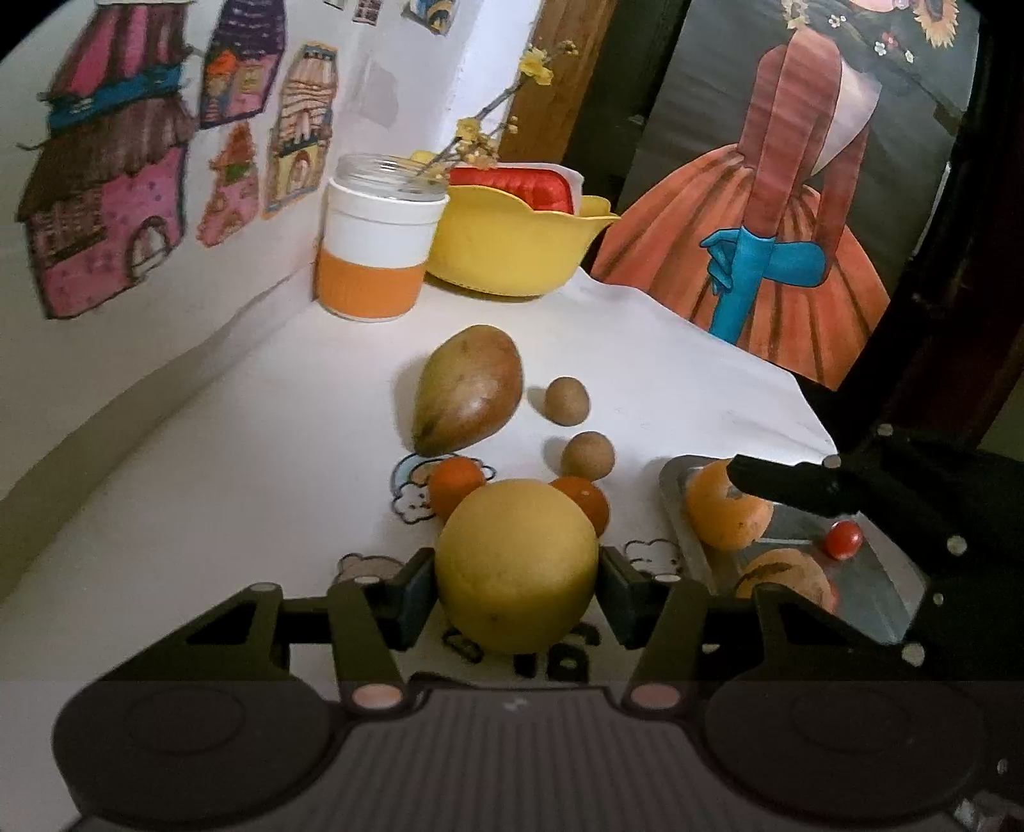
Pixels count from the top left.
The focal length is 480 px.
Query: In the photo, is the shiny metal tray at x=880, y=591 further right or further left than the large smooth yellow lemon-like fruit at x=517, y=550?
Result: Right.
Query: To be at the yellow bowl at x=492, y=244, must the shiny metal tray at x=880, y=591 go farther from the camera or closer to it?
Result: Farther.
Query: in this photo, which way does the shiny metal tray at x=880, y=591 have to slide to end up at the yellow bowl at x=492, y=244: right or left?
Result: Left.
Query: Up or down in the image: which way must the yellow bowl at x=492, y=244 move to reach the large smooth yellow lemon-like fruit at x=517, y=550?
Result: Down.
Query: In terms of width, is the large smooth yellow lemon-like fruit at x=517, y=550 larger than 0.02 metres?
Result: Yes.
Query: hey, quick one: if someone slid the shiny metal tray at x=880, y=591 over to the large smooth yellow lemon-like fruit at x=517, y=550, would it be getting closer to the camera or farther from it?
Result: Closer.
